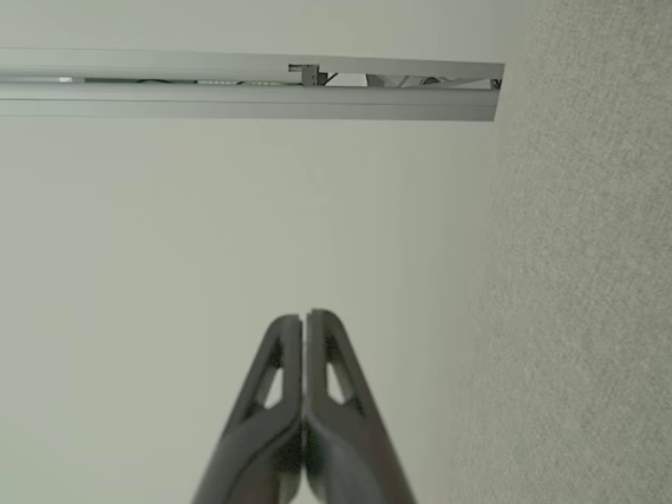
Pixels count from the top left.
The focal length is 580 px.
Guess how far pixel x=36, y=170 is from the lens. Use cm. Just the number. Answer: 70.5
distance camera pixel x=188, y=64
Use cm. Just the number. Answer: 66.2
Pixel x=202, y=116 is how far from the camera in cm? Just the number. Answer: 68.9
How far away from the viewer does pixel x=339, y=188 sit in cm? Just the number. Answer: 73.7
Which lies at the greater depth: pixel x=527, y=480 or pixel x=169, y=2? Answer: pixel x=169, y=2
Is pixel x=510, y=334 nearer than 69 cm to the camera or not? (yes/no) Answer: Yes
